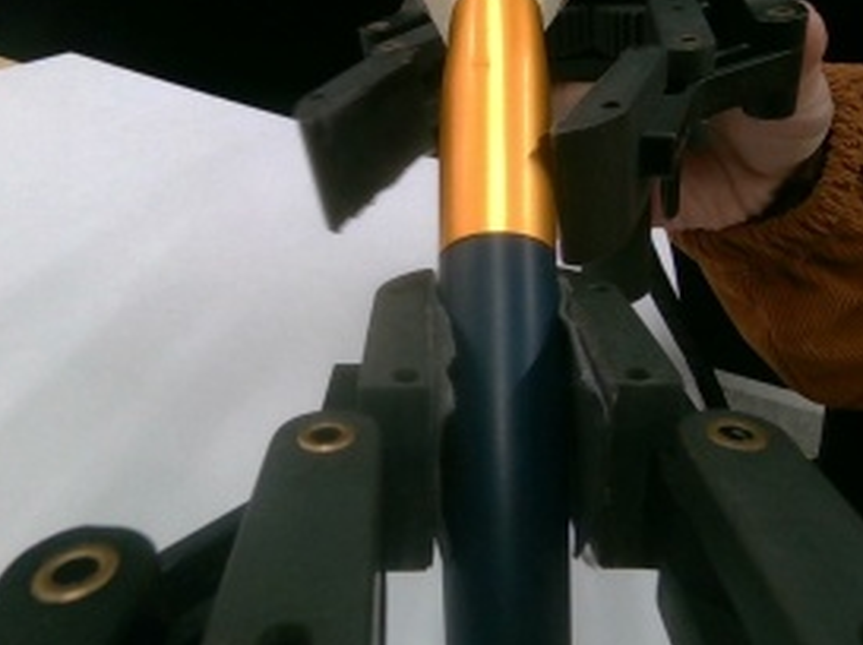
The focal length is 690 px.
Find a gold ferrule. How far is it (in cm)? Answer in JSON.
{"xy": [494, 150], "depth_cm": 8.9}
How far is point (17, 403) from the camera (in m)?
0.231
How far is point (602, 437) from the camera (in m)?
0.070
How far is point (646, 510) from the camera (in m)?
0.072
